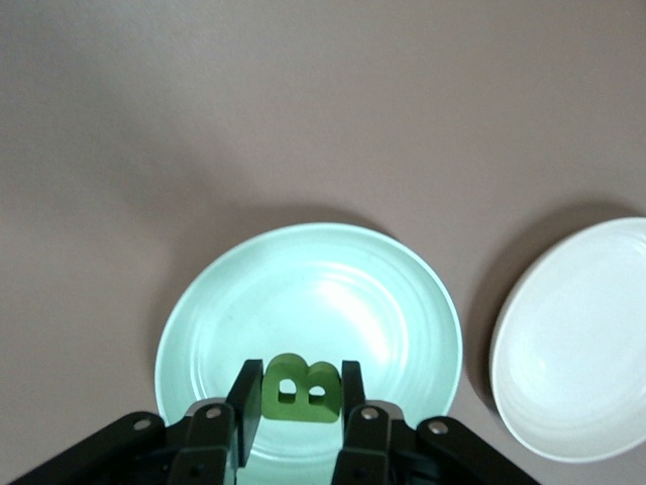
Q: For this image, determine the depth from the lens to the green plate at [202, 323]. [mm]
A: 245
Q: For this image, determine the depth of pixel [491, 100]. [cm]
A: 26.2
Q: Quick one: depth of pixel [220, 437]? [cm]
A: 10.3
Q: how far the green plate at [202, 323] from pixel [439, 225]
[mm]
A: 172
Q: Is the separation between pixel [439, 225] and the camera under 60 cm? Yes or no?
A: yes
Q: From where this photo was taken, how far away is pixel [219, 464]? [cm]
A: 8.7
